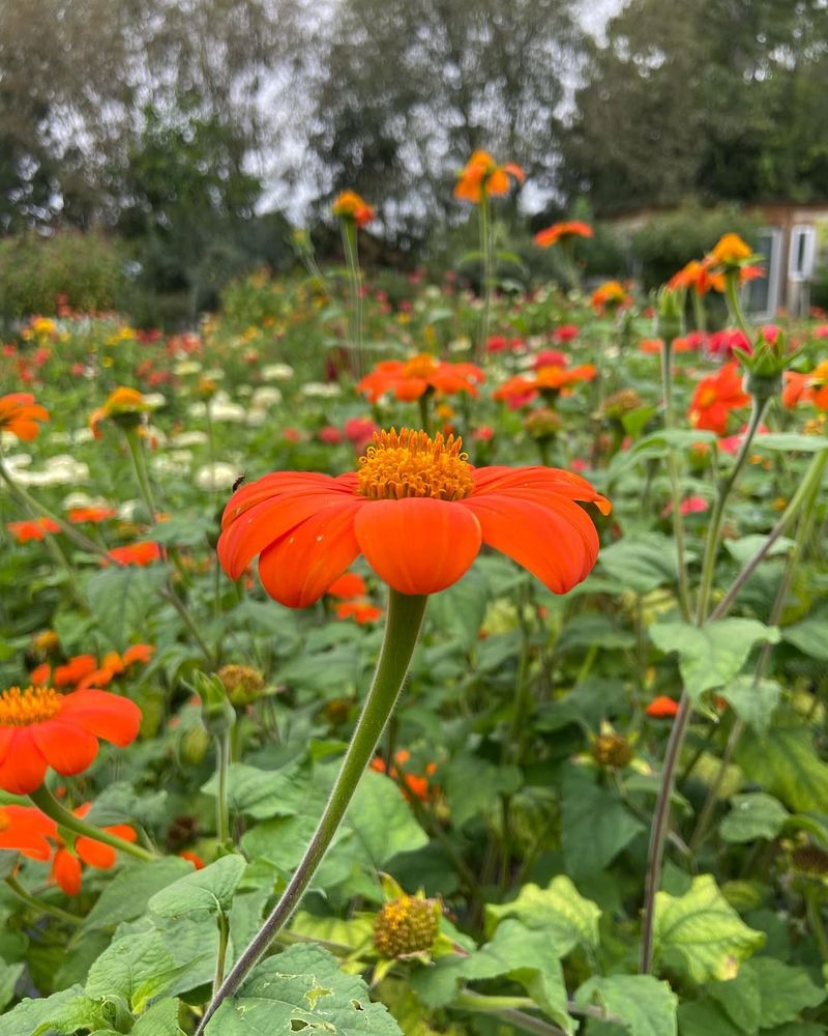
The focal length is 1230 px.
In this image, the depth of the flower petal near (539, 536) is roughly 23.7 centimeters.
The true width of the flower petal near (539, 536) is 1.5 centimeters.
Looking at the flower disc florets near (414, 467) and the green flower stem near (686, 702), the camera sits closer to the flower disc florets.
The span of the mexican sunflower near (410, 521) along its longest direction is 7.5 centimeters.
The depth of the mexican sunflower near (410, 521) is 22.9 centimeters.
